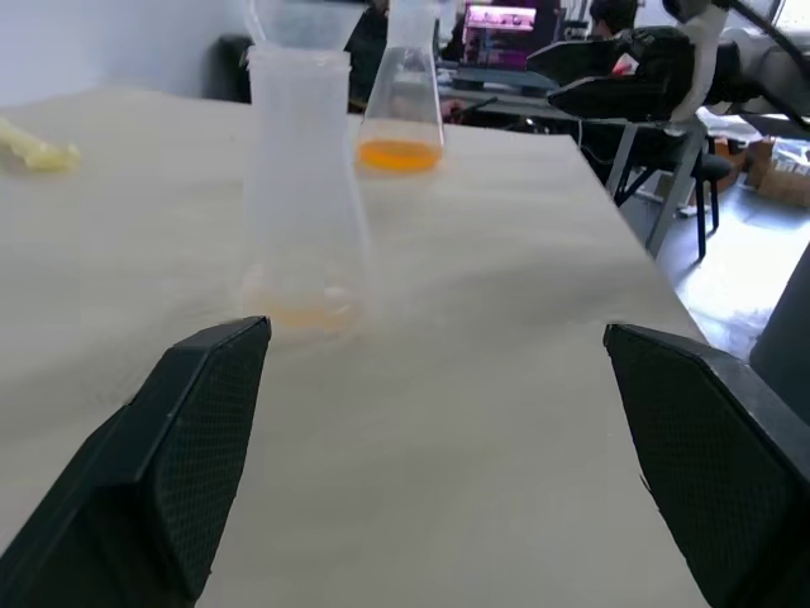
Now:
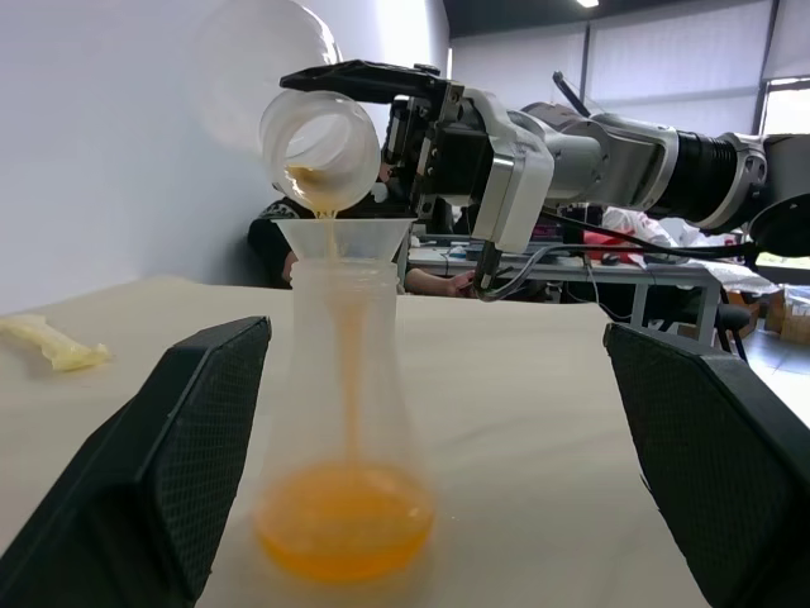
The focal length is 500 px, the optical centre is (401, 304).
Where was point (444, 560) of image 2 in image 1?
[393, 328]
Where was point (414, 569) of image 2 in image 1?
[367, 332]
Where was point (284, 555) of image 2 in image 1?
hidden
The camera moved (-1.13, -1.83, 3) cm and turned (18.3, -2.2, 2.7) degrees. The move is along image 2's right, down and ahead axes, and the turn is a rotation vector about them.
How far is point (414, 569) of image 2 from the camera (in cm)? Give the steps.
Match in image 1: (367, 332)
Lens distortion: small
With the camera's turn undone = (367, 332) rotated by (-18.3, 2.2, -2.7) degrees = (390, 502)
Disparity in y = 502 - 569 = -67 px
Pixels from centre = 502 - 304 = 198 px
Depth = (focal length * move down - pixels from centre * move ahead) / disparity = (500 * (-1.83) - 198 * 3) / (-67) = (-915 - 594) / (-67) = -1509 / (-67) = 22.5 cm
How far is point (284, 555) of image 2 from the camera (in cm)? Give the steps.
Match in image 1: hidden, so can't triangulate
Depth by eye ≈ 22.1 cm
